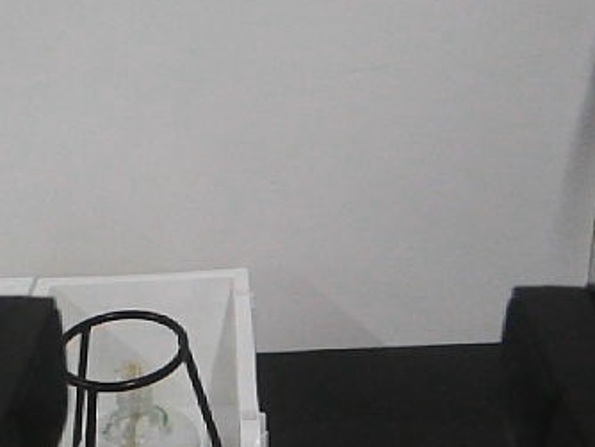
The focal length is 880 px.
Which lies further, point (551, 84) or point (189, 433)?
point (551, 84)

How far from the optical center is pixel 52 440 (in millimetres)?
110

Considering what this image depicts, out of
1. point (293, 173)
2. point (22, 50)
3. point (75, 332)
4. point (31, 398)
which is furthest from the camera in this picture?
point (293, 173)

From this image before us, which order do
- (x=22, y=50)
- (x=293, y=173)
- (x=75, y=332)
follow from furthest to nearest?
(x=293, y=173) > (x=22, y=50) > (x=75, y=332)

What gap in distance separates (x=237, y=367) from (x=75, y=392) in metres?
0.099

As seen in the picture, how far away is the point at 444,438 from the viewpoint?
66.9cm

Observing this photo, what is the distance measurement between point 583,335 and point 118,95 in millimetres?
601

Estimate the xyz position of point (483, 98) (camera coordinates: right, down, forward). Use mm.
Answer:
(147, -99, 691)

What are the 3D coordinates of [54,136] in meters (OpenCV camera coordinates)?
(-0.189, -0.068, 0.678)

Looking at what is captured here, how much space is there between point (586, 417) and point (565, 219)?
680 millimetres

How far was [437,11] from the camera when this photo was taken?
660 mm

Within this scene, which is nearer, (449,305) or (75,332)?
(75,332)

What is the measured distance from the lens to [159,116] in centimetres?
67.8

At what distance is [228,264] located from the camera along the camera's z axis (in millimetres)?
736

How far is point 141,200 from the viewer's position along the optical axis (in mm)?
706

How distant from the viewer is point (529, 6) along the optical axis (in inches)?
26.12

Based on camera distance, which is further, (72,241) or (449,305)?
(449,305)

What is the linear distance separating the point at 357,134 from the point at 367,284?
0.134 meters

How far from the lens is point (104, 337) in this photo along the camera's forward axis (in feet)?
1.931

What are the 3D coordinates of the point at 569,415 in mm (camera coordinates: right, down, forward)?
(27, 19, 92)

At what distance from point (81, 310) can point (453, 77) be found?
33.2cm

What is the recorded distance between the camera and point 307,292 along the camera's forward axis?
2.470ft

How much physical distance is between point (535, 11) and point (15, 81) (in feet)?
1.316
